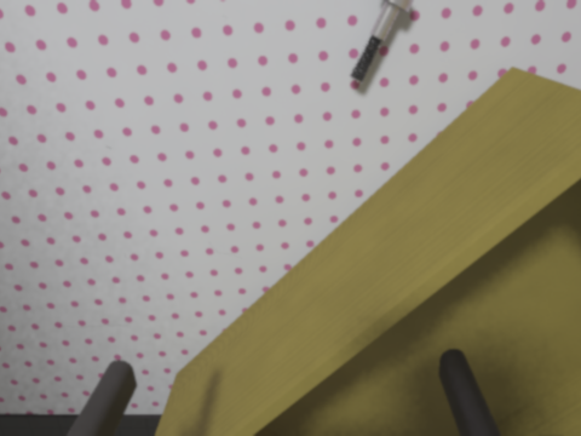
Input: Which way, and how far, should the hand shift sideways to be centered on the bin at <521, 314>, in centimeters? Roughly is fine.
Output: That's 11 cm to the right.
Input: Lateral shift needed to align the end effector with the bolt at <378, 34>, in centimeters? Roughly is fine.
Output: 3 cm to the right, approximately.
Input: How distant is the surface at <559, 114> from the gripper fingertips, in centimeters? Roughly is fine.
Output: approx 10 cm
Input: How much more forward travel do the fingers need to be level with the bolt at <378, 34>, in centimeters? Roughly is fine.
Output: Around 7 cm to go.
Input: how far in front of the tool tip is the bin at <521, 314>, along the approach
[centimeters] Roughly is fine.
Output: About 8 cm.
